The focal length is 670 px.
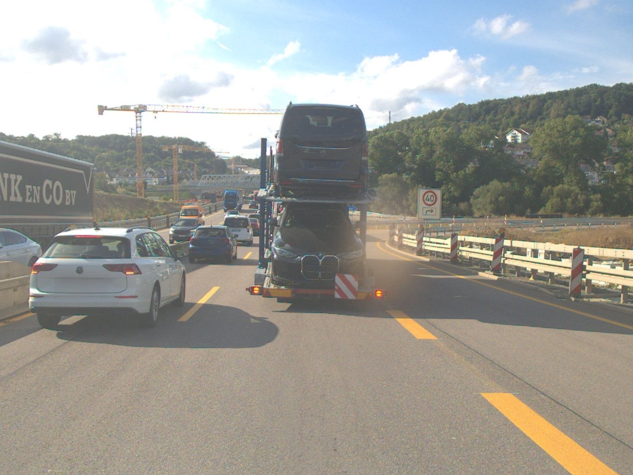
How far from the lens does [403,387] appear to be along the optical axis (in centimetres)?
667

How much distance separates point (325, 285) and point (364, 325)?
321 centimetres

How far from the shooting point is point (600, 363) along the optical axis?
314 inches

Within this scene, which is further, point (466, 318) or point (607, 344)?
point (466, 318)

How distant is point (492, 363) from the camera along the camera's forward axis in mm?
7854

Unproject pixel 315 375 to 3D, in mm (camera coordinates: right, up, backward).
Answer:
(-7, -1385, -7100)

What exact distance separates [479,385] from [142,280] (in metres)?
4.90

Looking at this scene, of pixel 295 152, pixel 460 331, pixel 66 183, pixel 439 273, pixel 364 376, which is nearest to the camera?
pixel 364 376

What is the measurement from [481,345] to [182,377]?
4.20 metres

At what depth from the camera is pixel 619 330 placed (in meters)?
10.7

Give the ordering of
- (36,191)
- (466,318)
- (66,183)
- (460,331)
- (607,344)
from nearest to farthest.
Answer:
(607,344), (460,331), (466,318), (36,191), (66,183)

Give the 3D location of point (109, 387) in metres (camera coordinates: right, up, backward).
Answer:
(-2.01, -1.39, -6.50)

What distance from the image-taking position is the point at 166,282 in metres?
10.9

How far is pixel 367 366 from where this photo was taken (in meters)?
7.65

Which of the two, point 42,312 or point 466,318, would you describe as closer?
point 42,312

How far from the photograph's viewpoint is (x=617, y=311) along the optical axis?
1326 centimetres

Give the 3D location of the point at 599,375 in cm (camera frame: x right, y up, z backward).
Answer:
(304, -142, -727)

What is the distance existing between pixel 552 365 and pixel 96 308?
18.9ft

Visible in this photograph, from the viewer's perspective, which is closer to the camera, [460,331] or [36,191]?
[460,331]

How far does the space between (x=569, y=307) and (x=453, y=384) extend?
801cm

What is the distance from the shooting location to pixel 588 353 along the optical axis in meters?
8.67

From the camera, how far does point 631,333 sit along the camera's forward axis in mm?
10472

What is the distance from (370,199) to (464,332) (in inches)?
161
